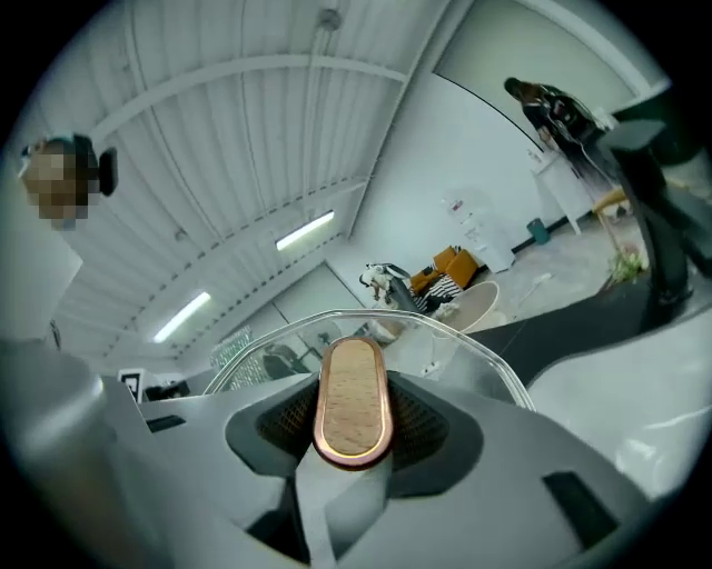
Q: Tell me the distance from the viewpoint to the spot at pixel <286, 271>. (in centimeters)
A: 396.6 centimeters
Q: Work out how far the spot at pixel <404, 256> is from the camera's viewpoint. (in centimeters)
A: 367.2 centimeters
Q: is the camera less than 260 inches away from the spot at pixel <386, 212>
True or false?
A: True
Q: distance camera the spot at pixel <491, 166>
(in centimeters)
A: 147.6 centimeters
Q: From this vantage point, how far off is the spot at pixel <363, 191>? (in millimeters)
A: 3152 millimeters
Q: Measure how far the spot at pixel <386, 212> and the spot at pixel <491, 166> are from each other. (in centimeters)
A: 210.6 centimeters
